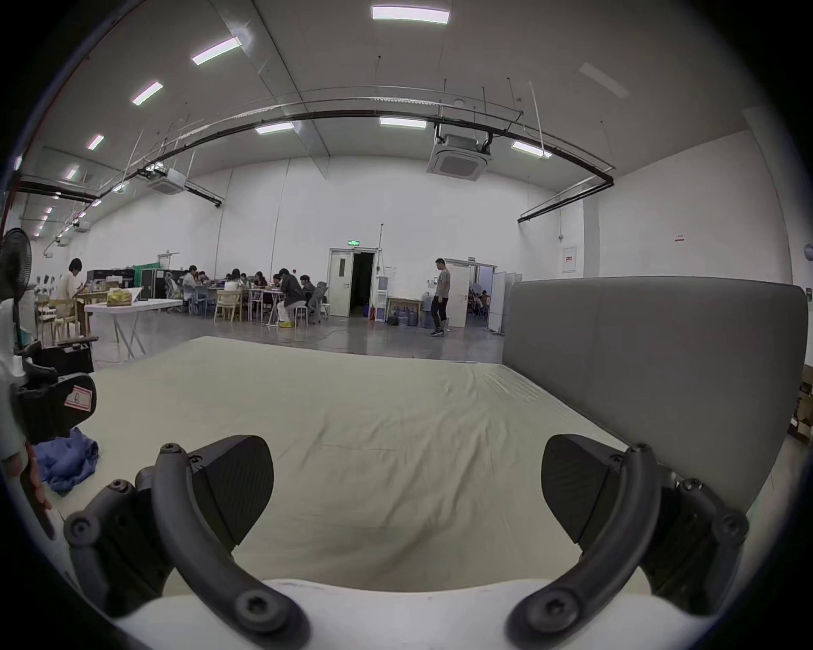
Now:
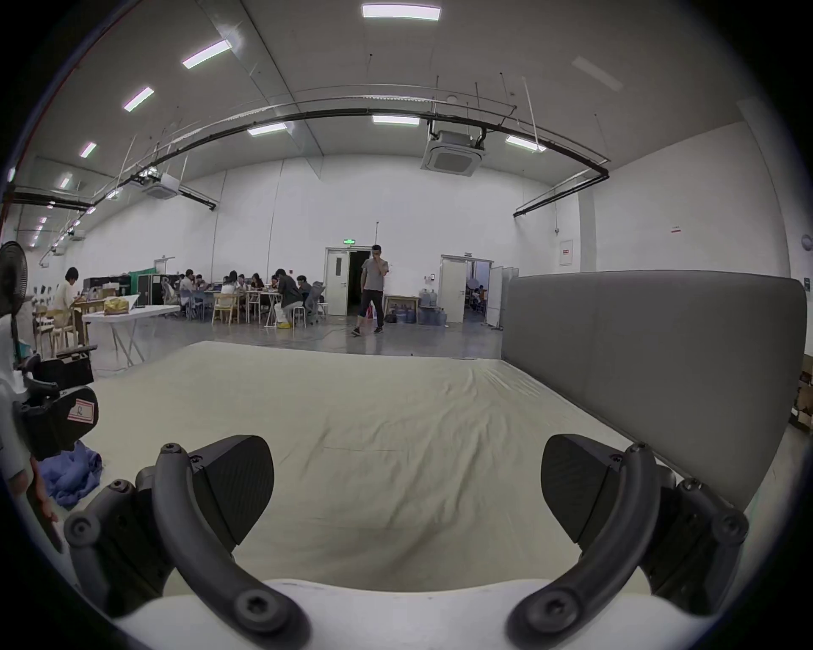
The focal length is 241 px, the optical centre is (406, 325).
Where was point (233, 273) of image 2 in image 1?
[236, 271]
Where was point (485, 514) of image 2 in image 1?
[482, 516]
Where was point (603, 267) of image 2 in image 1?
[606, 273]
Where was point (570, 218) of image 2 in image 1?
[574, 225]
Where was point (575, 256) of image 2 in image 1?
[578, 263]
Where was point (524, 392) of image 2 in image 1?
[524, 396]
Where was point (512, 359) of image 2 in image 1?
[512, 364]
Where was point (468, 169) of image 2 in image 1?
[474, 173]
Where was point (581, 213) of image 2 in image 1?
[585, 221]
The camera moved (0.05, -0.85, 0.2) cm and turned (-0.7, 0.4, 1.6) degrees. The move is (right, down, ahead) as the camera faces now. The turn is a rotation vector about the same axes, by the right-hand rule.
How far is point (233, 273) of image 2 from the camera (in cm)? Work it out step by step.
In image 1: (236, 271)
Lens distortion: too large to triangulate
Estimated depth ≈ 445.6 cm
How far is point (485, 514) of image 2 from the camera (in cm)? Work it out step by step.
In image 1: (482, 516)
Lens distortion: too large to triangulate
Estimated depth ≈ 32.6 cm
